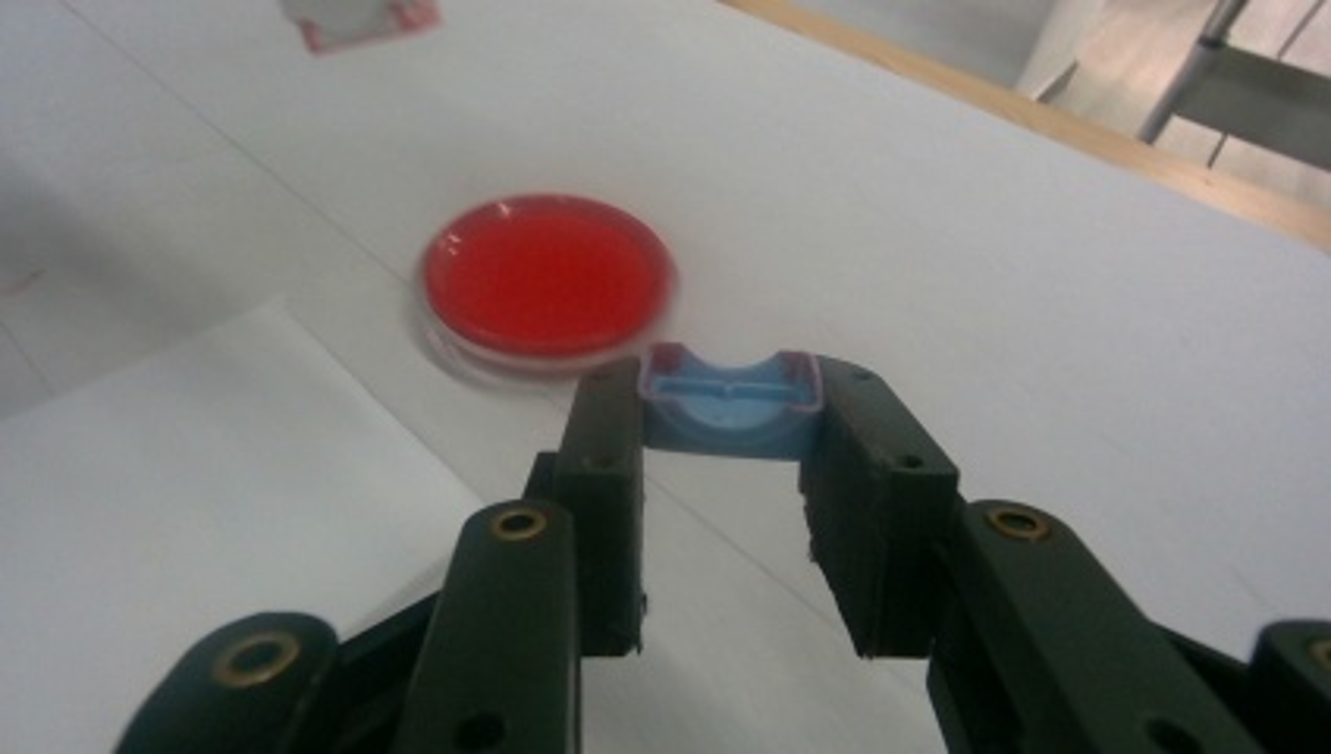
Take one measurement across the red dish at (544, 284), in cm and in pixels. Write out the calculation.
True size ≈ 7.4 cm
Edges: (422, 284), (673, 284)
Size in pixels = 673 - 422 = 251 px
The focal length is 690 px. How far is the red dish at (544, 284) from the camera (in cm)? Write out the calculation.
Depth = focal length × true size / size in pixels = 690 × 7.4 / 251 = 20.3 cm
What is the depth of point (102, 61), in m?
0.29
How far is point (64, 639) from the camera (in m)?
0.14
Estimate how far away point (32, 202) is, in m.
0.23
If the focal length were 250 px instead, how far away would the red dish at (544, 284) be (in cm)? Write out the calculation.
Depth = focal length × true size / size in pixels = 250 × 7.4 / 251 = 7.4 cm
